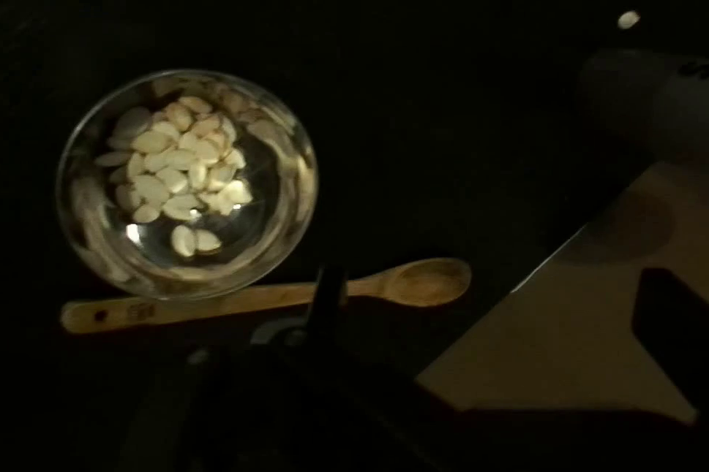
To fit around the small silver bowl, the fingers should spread 0.120 m.
